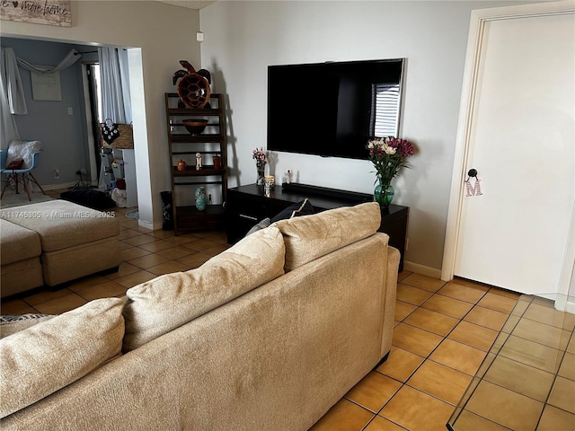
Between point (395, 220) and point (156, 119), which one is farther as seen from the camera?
point (156, 119)

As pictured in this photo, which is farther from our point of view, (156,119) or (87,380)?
(156,119)

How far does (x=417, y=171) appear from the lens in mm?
3443

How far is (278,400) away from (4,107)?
633cm

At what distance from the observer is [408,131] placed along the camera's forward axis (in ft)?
11.2

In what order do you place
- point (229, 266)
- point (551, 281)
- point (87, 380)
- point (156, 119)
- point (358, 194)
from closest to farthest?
point (87, 380) → point (229, 266) → point (551, 281) → point (358, 194) → point (156, 119)

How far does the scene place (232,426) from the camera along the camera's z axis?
54.3 inches

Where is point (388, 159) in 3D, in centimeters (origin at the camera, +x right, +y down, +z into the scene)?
(77, -43, 328)

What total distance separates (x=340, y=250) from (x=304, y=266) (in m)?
0.25

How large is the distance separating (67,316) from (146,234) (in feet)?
11.8

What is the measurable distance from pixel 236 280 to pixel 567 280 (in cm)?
257

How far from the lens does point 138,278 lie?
3463 millimetres

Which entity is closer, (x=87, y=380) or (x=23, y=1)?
(x=87, y=380)

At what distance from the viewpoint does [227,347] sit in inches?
52.0

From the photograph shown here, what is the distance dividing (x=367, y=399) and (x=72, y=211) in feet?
8.93

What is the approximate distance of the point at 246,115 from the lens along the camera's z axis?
14.9ft

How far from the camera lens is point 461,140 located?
3.15 metres

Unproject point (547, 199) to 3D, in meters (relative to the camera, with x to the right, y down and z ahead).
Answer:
(1.78, -0.11, 2.94)

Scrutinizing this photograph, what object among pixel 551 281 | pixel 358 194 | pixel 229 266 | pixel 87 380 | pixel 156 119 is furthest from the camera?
pixel 156 119

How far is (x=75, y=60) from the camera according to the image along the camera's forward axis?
21.7 ft

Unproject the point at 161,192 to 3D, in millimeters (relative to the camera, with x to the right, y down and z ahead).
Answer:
(-1380, -251, 4699)

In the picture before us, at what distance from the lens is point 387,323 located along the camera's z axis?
2264 millimetres

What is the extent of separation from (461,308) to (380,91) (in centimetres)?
178
